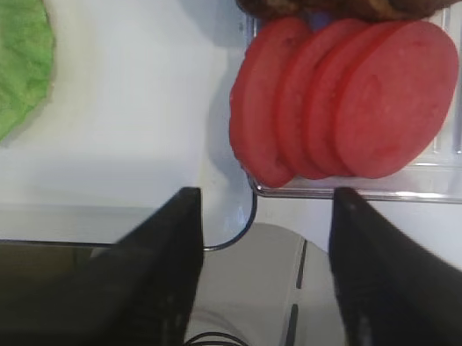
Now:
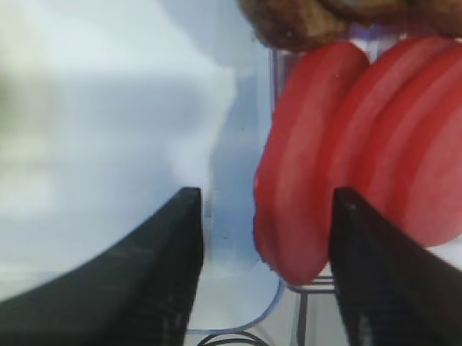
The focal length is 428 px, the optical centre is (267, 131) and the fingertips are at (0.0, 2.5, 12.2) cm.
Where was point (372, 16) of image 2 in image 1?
out of view
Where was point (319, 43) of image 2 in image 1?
[277, 13]
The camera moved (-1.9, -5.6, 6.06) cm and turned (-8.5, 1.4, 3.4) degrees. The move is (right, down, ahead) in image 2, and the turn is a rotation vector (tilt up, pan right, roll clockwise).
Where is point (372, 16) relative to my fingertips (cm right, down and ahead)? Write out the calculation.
In image 1: out of view, so can't triangulate
Depth by eye ≈ 11.9 cm
Right of the camera = (x - centre x) * depth / focal length = (372 - 267) * 11.9 / 428 = 2.9 cm
Down from the camera = (y - centre y) * depth / focal length = (16 - 131) * 11.9 / 428 = -3.2 cm
From the fingertips = (right, down, depth) - fingertips = (2.9, -3.2, 11.9) - (0.0, 2.5, 12.2) = (2.9, -5.7, -0.3) cm
Between the fingers? no
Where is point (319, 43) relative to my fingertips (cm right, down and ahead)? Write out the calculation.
In image 1: (277, 13)
Lens distortion: small
With the camera's turn undone = (277, 13) rotated by (8.5, -1.4, -3.4) degrees = (257, -59)
Parallax in y = -59 - 43 = -102 px
Pixels from centre = -59 - 131 = -190 px
Depth = (focal length * move down - pixels from centre * move ahead) / parallax = (428 * (-5.6) - (-190) * 6.06) / (-102) = (-2396.8 - (-1151.4)) / (-102) = -1245.4 / (-102) = 12.2 cm
Right of the camera = (x - centre x) * depth / focal length = (319 - 267) * 12.2 / 428 = 1.5 cm
Down from the camera = (y - centre y) * depth / focal length = (43 - 131) * 12.2 / 428 = -2.5 cm
From the fingertips = (right, down, depth) - fingertips = (1.5, -2.5, 12.2) - (0.0, 2.5, 12.2) = (1.5, -5.0, 0.0) cm
Between the fingers? no
